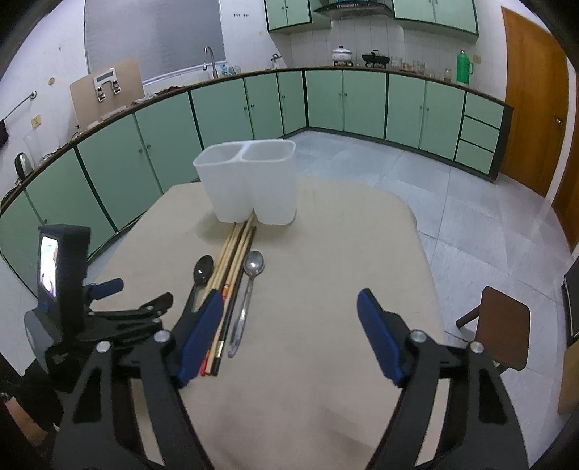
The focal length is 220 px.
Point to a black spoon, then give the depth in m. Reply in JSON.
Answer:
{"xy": [203, 269], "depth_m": 0.291}

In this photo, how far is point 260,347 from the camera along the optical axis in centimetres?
21.9

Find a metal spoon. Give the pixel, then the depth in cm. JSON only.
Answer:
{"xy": [253, 264], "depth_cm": 30.0}

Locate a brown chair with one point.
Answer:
[503,325]

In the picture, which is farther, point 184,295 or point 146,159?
point 146,159

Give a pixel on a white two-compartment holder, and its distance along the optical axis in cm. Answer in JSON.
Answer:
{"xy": [249, 180], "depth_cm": 30.9}

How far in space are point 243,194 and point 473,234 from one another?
1.310m

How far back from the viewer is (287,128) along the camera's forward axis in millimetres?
2167

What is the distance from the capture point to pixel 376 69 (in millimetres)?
1501

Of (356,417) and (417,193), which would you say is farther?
(417,193)

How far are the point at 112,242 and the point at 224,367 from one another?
1.549 metres

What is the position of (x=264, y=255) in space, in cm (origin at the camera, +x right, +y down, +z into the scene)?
(-3.8, 2.7, 32.1)

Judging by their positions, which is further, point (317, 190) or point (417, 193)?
point (417, 193)

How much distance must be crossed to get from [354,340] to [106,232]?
1.623 metres

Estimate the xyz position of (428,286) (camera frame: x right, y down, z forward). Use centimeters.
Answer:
(18.3, 6.6, 24.9)

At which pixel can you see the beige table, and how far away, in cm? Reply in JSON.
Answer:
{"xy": [325, 253], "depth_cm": 31.1}

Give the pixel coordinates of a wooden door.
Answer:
[532, 108]

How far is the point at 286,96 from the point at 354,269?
7.336 feet

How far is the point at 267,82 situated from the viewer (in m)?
1.680

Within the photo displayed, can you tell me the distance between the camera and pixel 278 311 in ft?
0.823

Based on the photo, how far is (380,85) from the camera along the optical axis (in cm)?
158.5

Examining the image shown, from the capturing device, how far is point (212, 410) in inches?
6.47

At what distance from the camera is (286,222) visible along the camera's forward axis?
364 mm
